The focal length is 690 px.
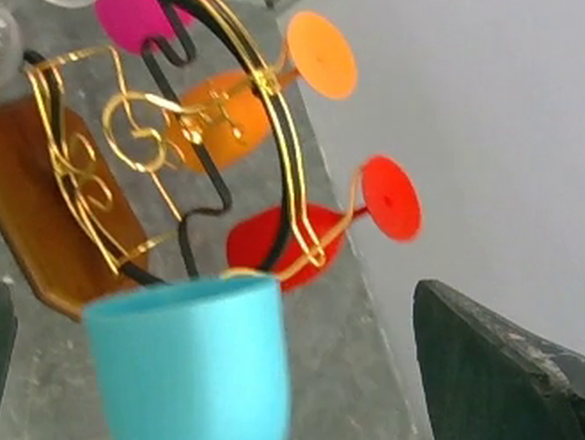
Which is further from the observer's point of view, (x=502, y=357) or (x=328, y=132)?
(x=328, y=132)

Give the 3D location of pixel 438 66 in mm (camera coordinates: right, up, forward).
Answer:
(186, 198, 908)

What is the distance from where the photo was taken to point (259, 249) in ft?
2.066

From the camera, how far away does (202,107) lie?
20.24 inches

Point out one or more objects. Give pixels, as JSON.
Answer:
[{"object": "wine glass rack", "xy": [36, 210]}]

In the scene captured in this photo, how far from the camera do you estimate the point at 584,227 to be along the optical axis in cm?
81.4

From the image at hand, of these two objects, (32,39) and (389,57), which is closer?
(32,39)

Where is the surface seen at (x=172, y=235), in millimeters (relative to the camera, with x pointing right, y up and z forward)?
(-130, -16, 738)

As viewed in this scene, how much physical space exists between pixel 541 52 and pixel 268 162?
0.347m

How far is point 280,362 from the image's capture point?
29.4 cm

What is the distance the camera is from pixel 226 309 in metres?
0.266

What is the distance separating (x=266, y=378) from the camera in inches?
11.07

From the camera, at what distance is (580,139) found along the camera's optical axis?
808 millimetres

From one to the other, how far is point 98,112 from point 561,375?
2.240ft

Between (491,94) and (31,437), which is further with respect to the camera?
(491,94)

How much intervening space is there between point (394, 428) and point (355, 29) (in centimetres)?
53.9

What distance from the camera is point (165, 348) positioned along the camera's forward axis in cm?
26.1

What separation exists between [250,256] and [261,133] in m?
0.117
